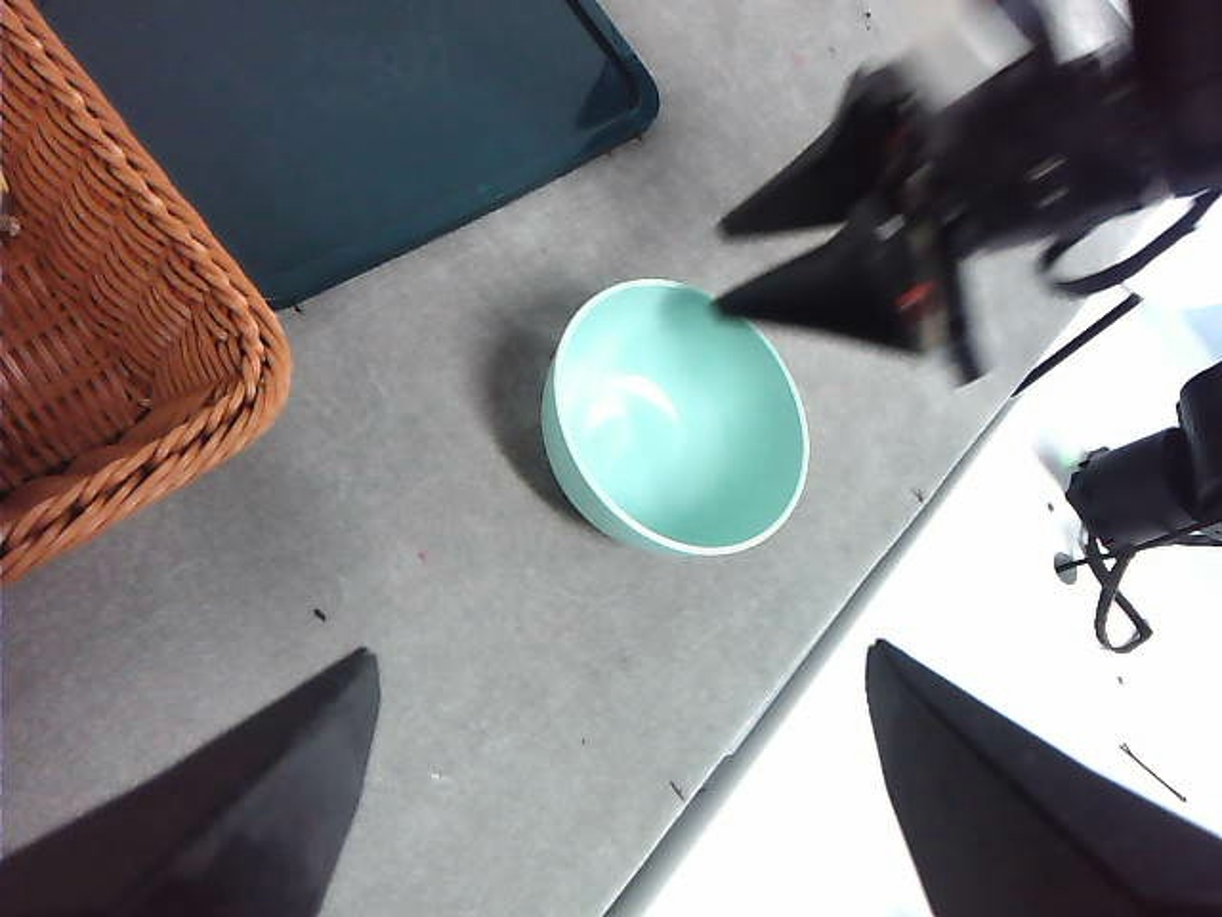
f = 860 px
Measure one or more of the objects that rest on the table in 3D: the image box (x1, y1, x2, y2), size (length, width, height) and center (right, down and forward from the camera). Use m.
1. mint green bowl: [542, 281, 810, 556], [0.120, 0.118, 0.055], [0.021, -0.011, 0.377] m

